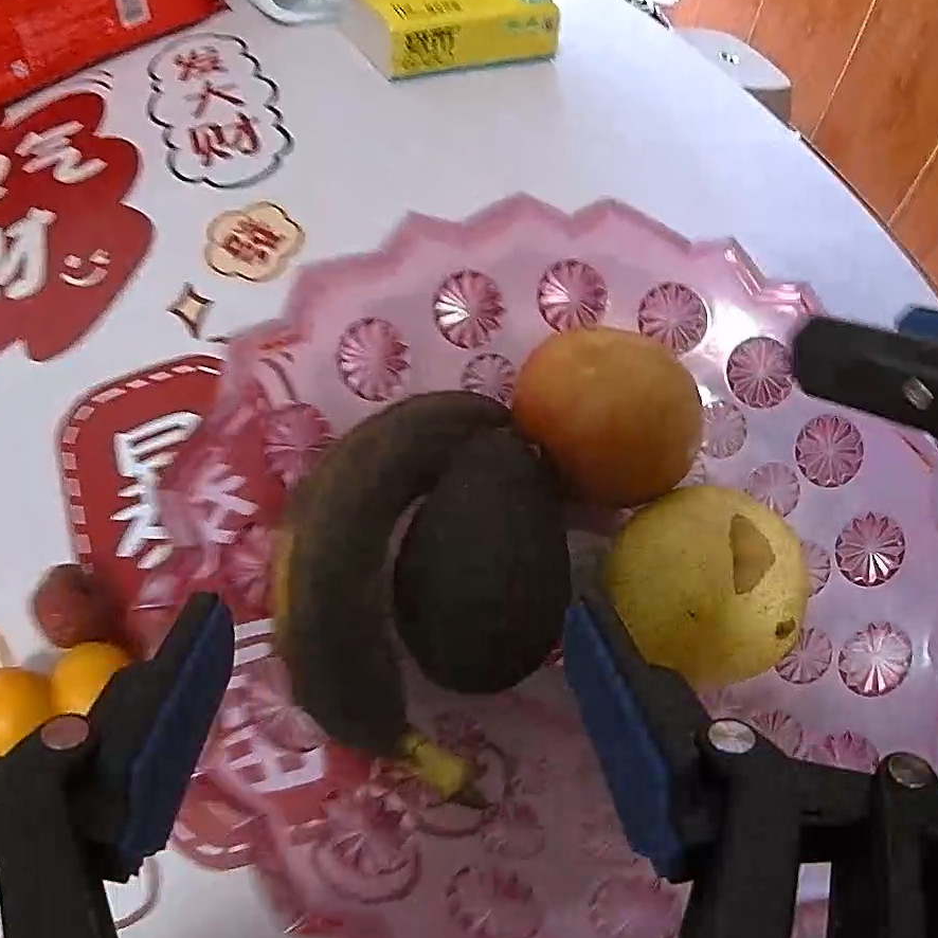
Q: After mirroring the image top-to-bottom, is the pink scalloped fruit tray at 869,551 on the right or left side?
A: right
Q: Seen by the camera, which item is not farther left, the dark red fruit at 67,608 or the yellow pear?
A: the yellow pear
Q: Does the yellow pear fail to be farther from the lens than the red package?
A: yes
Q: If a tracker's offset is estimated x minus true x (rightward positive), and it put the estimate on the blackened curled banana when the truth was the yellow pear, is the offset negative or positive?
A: negative
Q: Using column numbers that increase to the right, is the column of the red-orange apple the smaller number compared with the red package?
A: no
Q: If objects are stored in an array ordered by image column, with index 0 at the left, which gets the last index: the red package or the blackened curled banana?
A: the blackened curled banana
